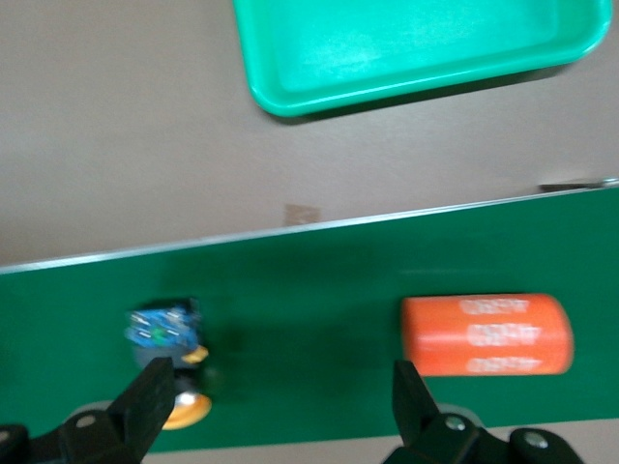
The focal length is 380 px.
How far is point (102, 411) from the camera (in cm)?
11.2
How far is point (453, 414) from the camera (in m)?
0.108
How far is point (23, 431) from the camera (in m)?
0.101
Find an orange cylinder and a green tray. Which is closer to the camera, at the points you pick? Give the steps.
Orange cylinder: pixel (471, 333), depth ≈ 21.2 cm
Green tray: pixel (316, 55), depth ≈ 29.1 cm
Comparison: 21.2 < 29.1
Answer: orange cylinder
